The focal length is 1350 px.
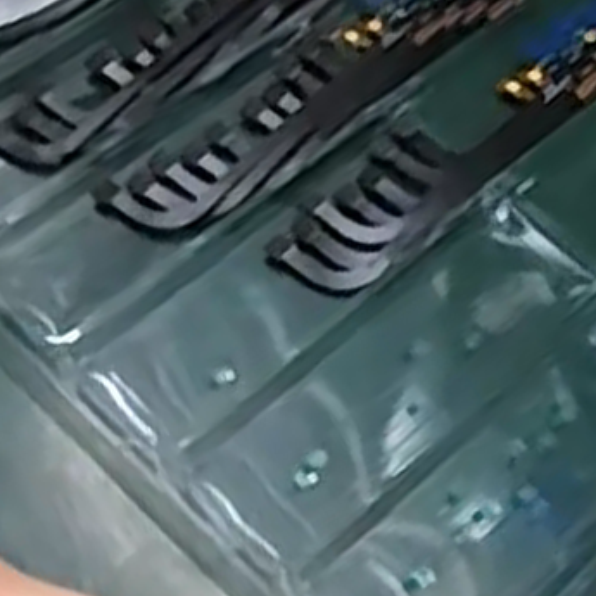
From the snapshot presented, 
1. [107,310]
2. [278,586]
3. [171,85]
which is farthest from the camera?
[171,85]

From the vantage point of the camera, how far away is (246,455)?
342 millimetres

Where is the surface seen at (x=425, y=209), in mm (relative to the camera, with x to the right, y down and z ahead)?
(36, -25, 375)

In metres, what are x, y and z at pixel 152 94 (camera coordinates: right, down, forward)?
(-0.042, -0.060, 0.399)

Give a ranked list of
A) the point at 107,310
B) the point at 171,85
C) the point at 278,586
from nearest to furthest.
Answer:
the point at 278,586, the point at 107,310, the point at 171,85

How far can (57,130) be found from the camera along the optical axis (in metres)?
0.39

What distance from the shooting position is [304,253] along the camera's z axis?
0.37 meters

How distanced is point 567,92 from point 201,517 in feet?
0.57

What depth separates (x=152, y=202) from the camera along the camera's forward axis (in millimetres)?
377

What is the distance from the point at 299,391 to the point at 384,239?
52 mm

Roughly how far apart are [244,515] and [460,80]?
0.15 meters

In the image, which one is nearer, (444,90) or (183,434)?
(183,434)

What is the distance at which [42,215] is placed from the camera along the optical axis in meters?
0.38

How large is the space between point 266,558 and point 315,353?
5.7cm

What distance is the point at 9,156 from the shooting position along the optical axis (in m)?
0.39

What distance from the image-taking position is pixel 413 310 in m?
0.36

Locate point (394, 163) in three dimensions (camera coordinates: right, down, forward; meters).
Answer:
(0.028, -0.039, 0.388)

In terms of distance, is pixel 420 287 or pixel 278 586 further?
pixel 420 287

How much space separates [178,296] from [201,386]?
0.089 ft

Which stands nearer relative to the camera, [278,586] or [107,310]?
[278,586]

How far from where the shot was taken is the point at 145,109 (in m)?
0.40

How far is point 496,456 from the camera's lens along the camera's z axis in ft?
1.12

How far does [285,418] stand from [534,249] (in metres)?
0.09
